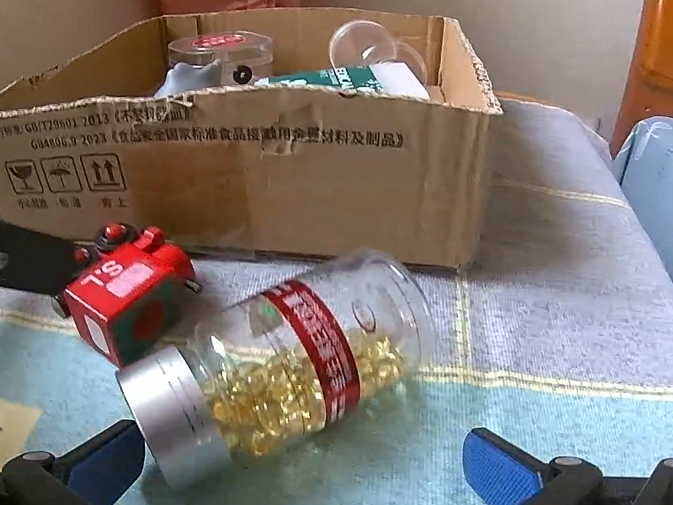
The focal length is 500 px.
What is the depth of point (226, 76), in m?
0.319
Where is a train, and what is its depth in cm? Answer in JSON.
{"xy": [130, 300], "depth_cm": 16.6}
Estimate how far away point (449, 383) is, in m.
0.171
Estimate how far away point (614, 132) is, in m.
0.851
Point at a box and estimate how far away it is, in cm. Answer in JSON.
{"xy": [257, 170], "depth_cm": 18.6}
